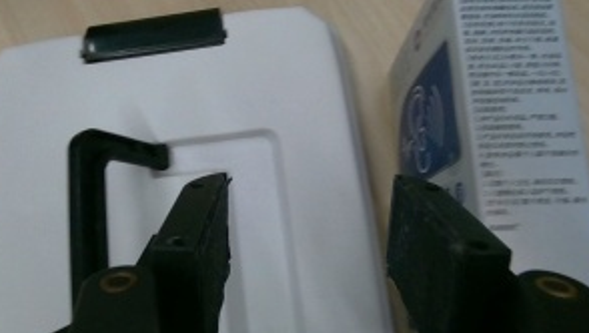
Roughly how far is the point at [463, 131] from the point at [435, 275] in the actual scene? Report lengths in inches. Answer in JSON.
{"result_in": 3.0}
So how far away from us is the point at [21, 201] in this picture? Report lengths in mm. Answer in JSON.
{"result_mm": 185}
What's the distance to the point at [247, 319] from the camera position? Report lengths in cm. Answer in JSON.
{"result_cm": 18.1}
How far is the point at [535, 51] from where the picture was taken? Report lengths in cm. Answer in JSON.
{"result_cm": 14.7}
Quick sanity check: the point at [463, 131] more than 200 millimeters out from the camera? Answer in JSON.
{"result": false}
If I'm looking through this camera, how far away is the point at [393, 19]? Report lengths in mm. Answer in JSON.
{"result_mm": 244}
